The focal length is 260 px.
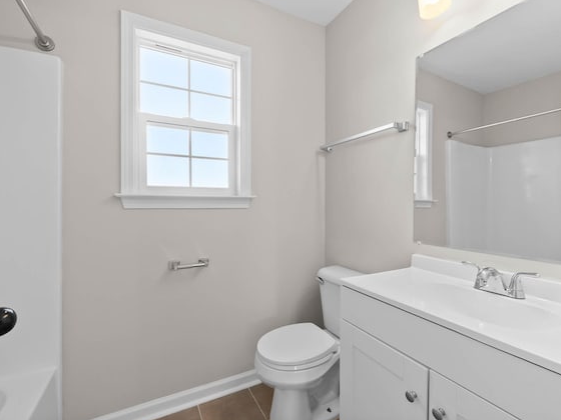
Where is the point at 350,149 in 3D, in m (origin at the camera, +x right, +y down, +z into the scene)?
(0.44, -0.39, 1.69)

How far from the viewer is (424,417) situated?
784 mm

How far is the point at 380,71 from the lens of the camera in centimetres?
149

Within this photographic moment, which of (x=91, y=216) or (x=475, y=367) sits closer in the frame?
(x=475, y=367)

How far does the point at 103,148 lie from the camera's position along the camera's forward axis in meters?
1.28

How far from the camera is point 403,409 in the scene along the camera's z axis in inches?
33.3

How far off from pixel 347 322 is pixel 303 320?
32.9 inches

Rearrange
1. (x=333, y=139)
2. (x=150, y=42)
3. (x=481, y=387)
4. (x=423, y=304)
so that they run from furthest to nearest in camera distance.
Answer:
(x=333, y=139) > (x=150, y=42) > (x=423, y=304) > (x=481, y=387)

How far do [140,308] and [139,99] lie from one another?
3.73ft

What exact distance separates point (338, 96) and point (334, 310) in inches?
54.5

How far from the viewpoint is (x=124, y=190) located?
1.32 metres

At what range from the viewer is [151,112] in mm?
1459

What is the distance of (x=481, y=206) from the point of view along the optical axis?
1.12 metres

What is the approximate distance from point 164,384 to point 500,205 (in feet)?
6.03

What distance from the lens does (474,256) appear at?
111 centimetres

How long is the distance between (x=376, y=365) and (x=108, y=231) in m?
1.34

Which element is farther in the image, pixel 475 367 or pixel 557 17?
pixel 557 17

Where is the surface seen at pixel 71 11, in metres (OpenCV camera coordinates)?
(-0.99, -0.94, 1.21)

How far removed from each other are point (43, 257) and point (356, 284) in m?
1.39

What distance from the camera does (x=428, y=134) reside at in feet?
4.14

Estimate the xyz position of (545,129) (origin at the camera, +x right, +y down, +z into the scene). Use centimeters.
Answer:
(91, -28, 94)

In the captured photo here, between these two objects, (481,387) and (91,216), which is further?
(91,216)

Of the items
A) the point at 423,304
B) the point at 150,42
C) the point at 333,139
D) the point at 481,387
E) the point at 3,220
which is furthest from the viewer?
the point at 333,139
